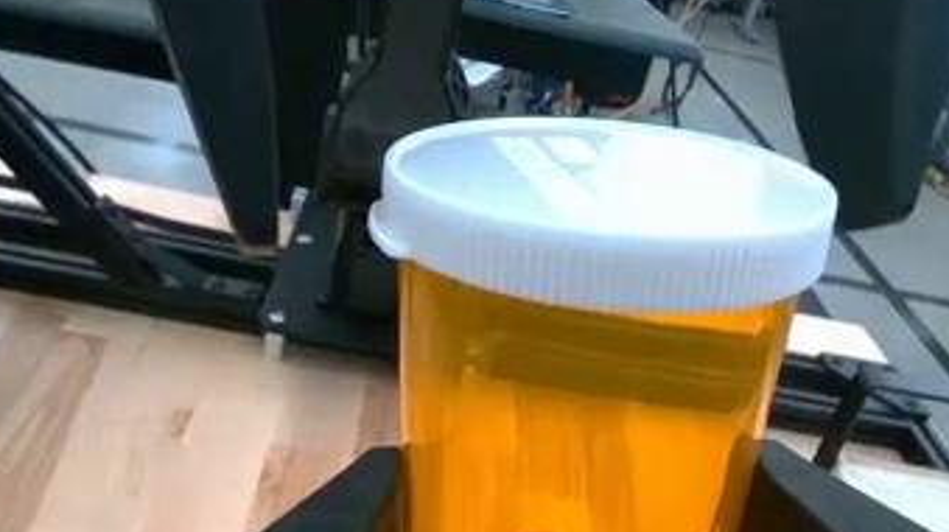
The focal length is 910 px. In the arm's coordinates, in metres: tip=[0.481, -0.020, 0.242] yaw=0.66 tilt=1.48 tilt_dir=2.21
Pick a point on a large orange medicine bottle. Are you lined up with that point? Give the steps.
Large orange medicine bottle: at (608, 245)
Going straight down, the gripper lands at: (563, 485)
Offset right in the image ≈ -0.008 m, ignoring height (the point only appears right of the landing spot because of the viewpoint)
Offset up in the image ≈ -0.019 m, ignoring height (the point only appears above the landing spot because of the viewpoint)
Image right, in the arm's axes = (cos(yaw), sin(yaw)) = (cos(0.66), sin(0.66)) = (0.790, 0.613)
Image up, in the arm's axes = (-sin(yaw), cos(yaw)) = (-0.613, 0.790)
Move = offset right * image right + offset up * image up = -0.008 * (0.790, 0.613) + (-0.019) * (-0.613, 0.790) = (0.005, -0.020) m
New position = tip + move = (0.481, -0.020) + (0.005, -0.020) = (0.486, -0.040) m
Length of the move = sqrt(0.005^2 + (-0.020)^2) = 0.021 m
Lined up (within 0.02 m)? 0.021 >= 0.02, so no
